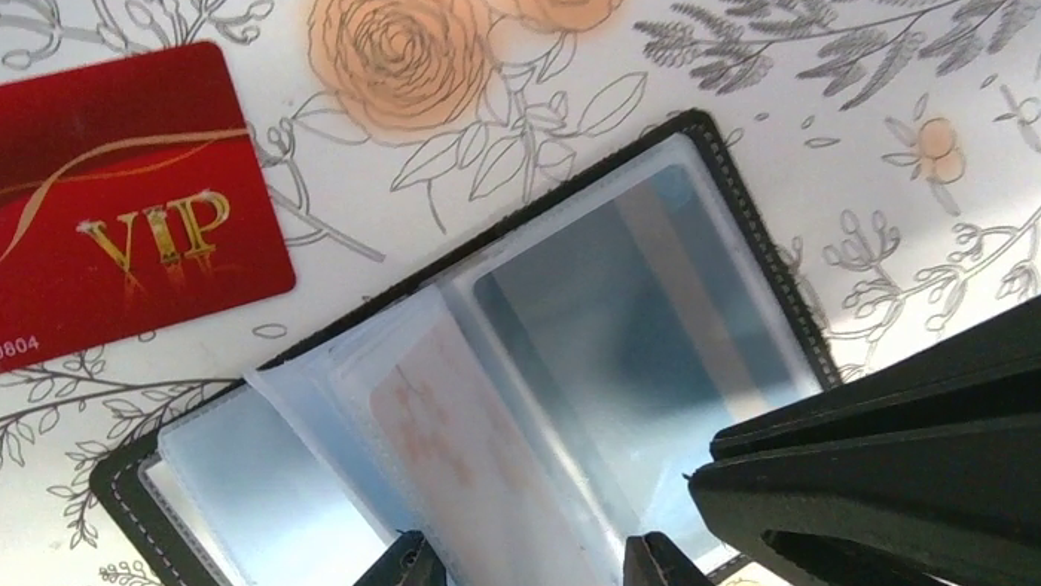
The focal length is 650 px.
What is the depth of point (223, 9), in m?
0.13
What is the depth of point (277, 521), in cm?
14.3
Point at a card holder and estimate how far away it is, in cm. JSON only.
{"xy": [613, 320], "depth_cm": 15.1}
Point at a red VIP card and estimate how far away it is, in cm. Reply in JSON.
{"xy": [88, 234], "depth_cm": 13.0}
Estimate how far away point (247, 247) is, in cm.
13.6
